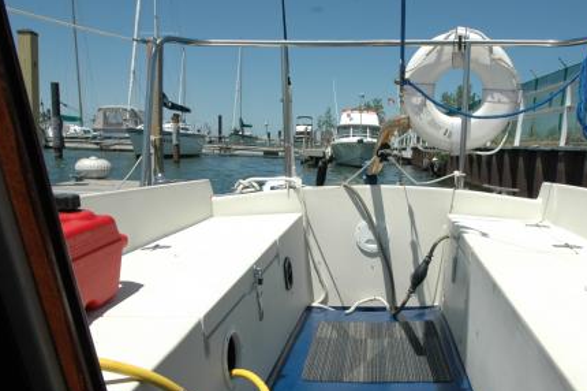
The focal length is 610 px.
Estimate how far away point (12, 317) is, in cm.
88.5
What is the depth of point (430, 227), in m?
2.968
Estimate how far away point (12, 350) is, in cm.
89.6
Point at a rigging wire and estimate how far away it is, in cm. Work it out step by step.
Location: (73, 25)
Edge pixels: (7, 8), (148, 41)
Size in pixels = √((148 − 7)² + (41 − 8)²) = 145 px
Physical size ≈ 54.6 cm
Distance from the camera = focal length × physical size ÷ size in pixels = 610 × 54.6 ÷ 145 = 229.7 cm
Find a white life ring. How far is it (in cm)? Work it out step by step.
Location: (492, 92)
Edge pixels: (414, 127), (508, 56)
Size in pixels = √((508 − 414)² + (127 − 56)²) = 118 px
Physical size ≈ 58.8 cm
Distance from the camera = focal length × physical size ÷ size in pixels = 610 × 58.8 ÷ 118 = 304.0 cm
